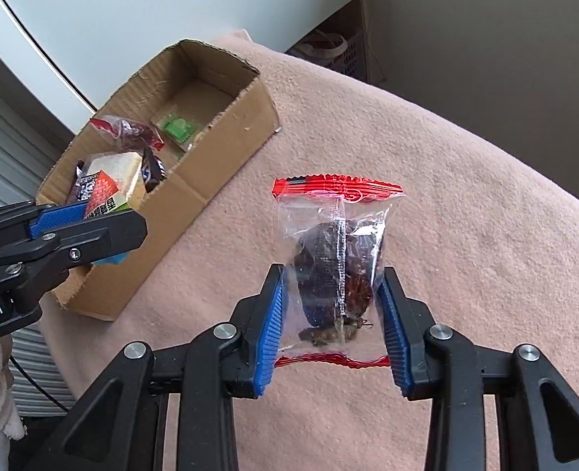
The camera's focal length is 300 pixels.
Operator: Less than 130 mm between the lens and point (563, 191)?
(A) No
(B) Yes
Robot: (A)
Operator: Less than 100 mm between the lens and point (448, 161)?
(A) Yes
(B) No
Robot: (B)
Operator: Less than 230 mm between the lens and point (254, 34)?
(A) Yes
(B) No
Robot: (B)
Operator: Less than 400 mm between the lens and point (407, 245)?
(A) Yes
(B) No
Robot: (A)
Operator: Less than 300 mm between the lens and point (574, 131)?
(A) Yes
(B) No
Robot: (B)
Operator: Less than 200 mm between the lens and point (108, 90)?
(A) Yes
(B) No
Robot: (B)
